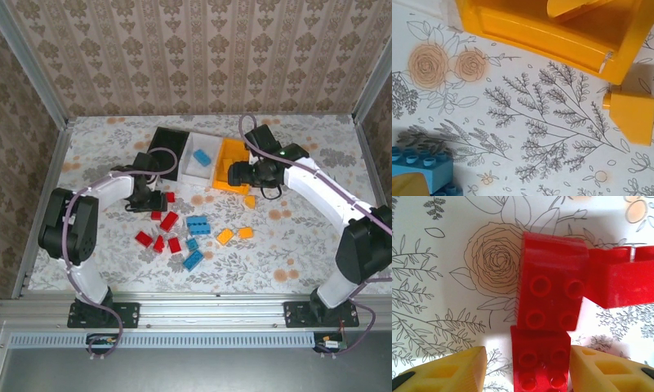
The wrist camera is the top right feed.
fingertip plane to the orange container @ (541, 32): 0.12 m.
